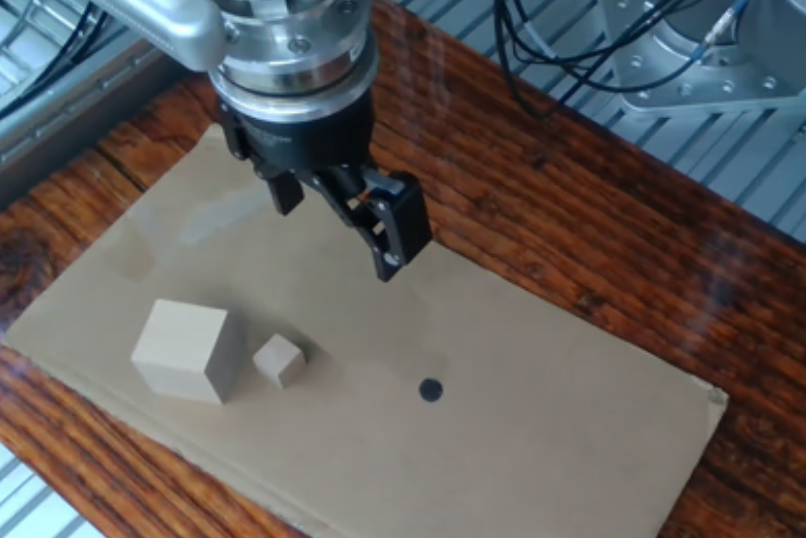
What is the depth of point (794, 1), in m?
0.842
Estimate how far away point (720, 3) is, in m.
0.924
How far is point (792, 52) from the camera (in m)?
0.883
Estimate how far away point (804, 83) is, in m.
0.896
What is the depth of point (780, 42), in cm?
88.9
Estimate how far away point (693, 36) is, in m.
0.988
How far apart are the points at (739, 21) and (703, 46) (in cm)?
7.8
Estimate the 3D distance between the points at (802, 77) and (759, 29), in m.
0.062
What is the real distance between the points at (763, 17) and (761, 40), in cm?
2.2
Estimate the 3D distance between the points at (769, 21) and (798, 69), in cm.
5.2
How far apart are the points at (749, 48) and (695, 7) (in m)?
0.072
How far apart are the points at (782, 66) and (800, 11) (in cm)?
7.4
